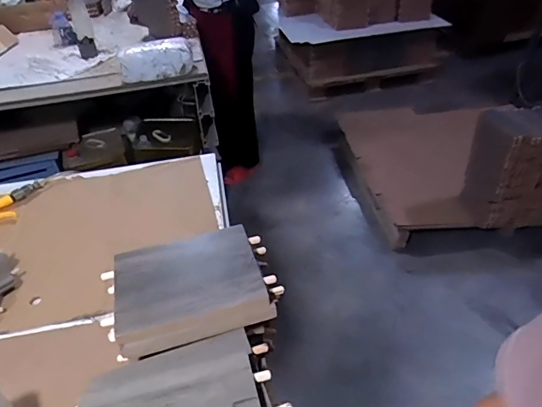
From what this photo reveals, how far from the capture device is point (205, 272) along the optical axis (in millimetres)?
451

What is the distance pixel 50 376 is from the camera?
65.0cm

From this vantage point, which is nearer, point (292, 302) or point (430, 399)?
point (430, 399)

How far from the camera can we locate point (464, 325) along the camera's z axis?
172.5 cm

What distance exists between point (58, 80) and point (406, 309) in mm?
1669

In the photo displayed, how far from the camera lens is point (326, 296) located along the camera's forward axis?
1935mm

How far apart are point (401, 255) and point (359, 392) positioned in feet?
2.227

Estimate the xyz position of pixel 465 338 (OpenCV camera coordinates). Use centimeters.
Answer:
(75.6, 52.6, 169.5)

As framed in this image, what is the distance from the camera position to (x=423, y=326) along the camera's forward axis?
1.780m

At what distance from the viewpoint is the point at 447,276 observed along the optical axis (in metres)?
1.979

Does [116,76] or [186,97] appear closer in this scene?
[116,76]

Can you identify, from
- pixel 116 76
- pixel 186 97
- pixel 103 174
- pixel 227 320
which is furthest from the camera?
pixel 186 97

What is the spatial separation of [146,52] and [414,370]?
152.3 cm

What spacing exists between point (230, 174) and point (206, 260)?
2.234 m

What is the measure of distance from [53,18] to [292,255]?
1.549 m

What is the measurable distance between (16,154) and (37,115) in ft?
1.363

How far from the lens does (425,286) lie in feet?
6.344

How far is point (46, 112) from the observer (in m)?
2.108

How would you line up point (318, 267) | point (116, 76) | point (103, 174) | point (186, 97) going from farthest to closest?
point (318, 267)
point (186, 97)
point (116, 76)
point (103, 174)

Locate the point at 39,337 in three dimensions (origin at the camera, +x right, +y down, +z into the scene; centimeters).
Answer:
(-36.7, 21.3, 66.5)

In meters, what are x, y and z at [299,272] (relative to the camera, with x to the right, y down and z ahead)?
(0.138, 0.332, 2.073)

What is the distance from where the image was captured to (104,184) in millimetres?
1014

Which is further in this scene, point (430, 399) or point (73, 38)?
point (73, 38)
